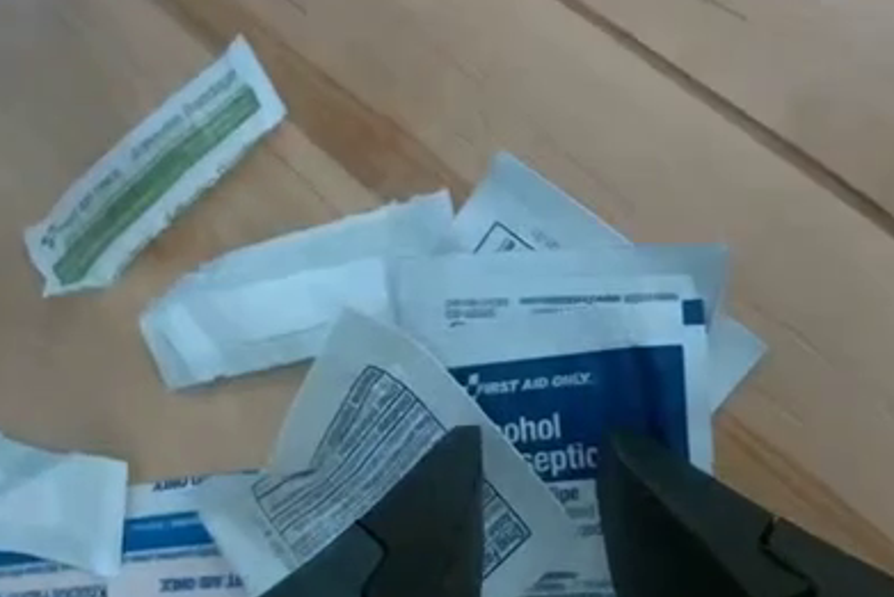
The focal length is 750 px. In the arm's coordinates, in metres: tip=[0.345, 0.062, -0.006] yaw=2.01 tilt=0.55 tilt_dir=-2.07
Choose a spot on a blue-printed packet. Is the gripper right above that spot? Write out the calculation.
Blue-printed packet: pixel (584, 367)
Going straight down, the gripper lands at: (563, 465)
Error right in the picture: about 0.004 m
Error up in the picture: about 0.015 m
Picture right, in the arm's axes = (cos(yaw), sin(yaw)) = (cos(2.01), sin(2.01)) = (-0.425, 0.905)
Picture up, in the arm's axes = (-sin(yaw), cos(yaw)) = (-0.905, -0.425)
Move = error right * picture right + error up * picture up = 0.004 * (-0.425, 0.905) + 0.015 * (-0.905, -0.425) = (-0.015, -0.003) m
Goal = tip + move = (0.345, 0.062) + (-0.015, -0.003) = (0.330, 0.059) m
Distance to move = sqrt((-0.015)^2 + (-0.003)^2) = 0.015 m
Lined up (within 0.02 m)? 0.015 < 0.02, so yes
